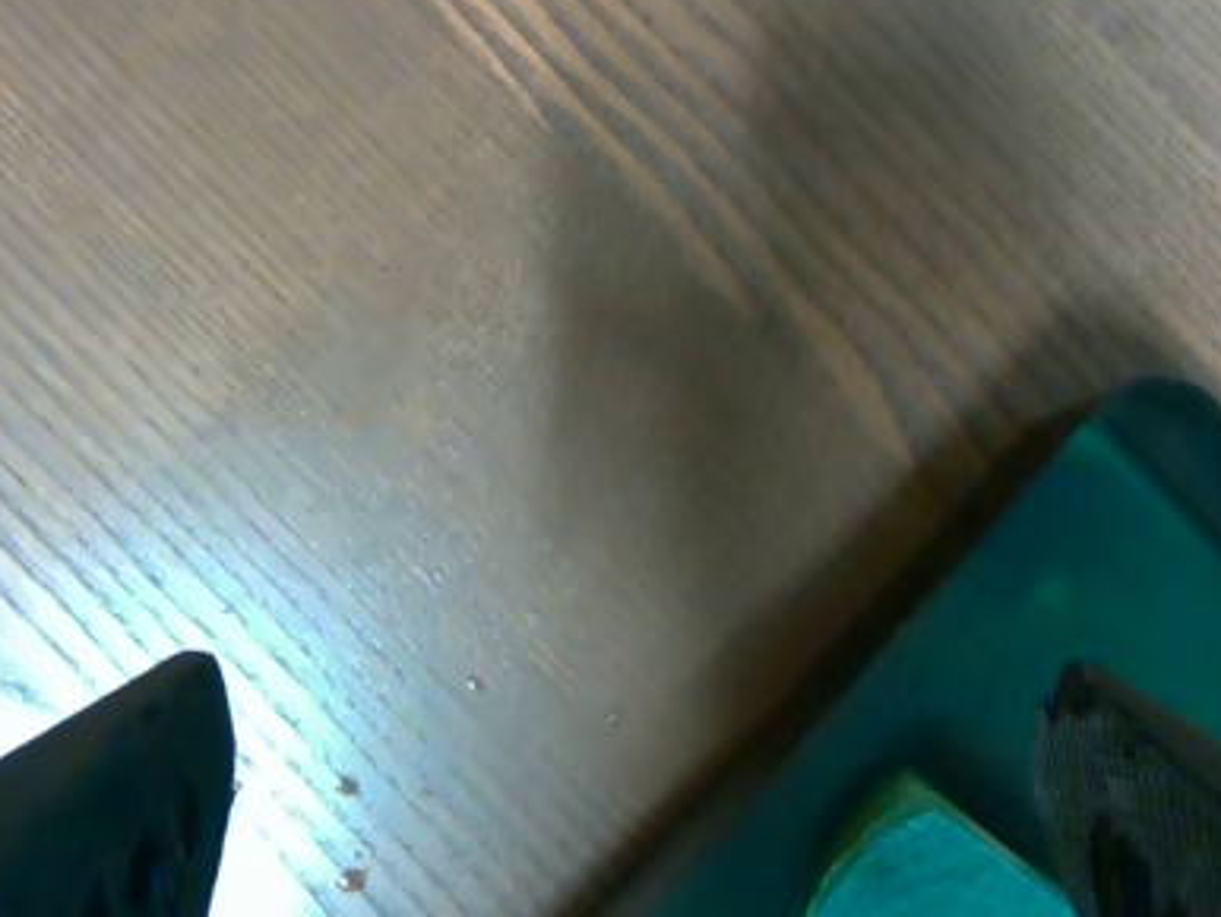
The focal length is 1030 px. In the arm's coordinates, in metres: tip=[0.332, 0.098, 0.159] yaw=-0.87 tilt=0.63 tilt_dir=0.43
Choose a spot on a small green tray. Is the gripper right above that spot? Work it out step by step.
Small green tray: pixel (1159, 567)
Going straight down, the gripper lands at: (501, 580)
Offset right in the picture ≈ 0.181 m
Offset up in the picture ≈ 0.003 m
Picture right, in the arm's axes = (cos(yaw), sin(yaw)) = (cos(-0.87), sin(-0.87)) = (0.645, -0.764)
Picture up, in the arm's axes = (-sin(yaw), cos(yaw)) = (0.764, 0.645)
Move = offset right × picture right + offset up × picture up = 0.181 × (0.645, -0.764) + 0.003 × (0.764, 0.645) = (0.119, -0.136) m
Target = tip + move = (0.332, 0.098) + (0.119, -0.136) = (0.451, -0.038) m
Distance to move = √(0.119² + (-0.136)²) = 0.181 m
Lined up (within 0.02 m)? 0.181 ≥ 0.02, so no
